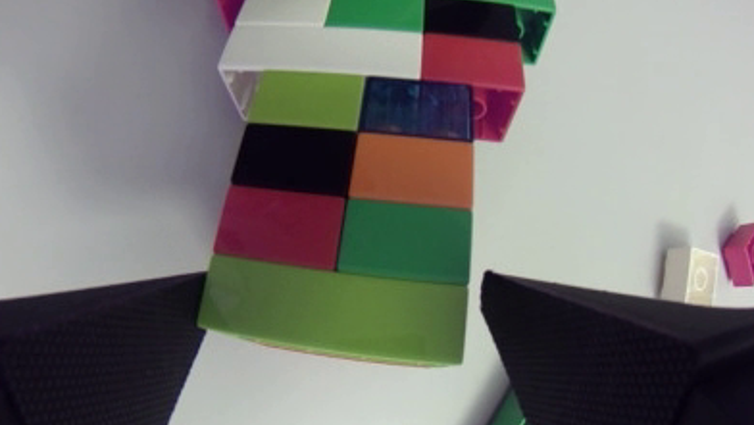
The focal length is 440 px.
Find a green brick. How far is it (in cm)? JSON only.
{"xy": [402, 239], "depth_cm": 10.3}
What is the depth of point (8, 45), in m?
0.163
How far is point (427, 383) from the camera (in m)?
0.166
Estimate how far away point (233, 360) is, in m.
0.156
